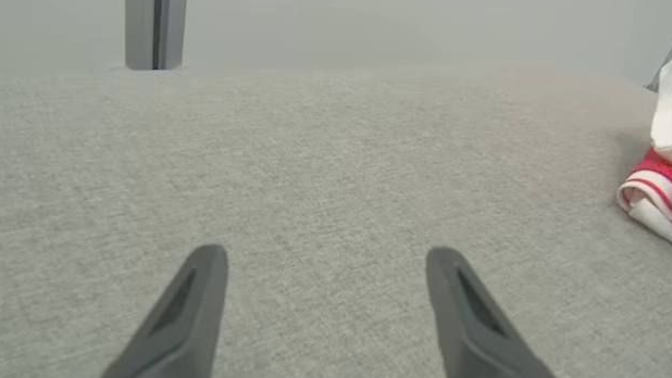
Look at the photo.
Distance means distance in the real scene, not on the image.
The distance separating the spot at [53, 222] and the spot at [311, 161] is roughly 4 inches.
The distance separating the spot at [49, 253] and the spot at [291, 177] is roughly 4 inches.
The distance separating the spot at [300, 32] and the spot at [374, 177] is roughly 19 inches.
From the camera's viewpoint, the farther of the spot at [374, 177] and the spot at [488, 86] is the spot at [488, 86].
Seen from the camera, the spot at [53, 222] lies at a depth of 7 inches.
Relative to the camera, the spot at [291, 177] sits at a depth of 9 inches.
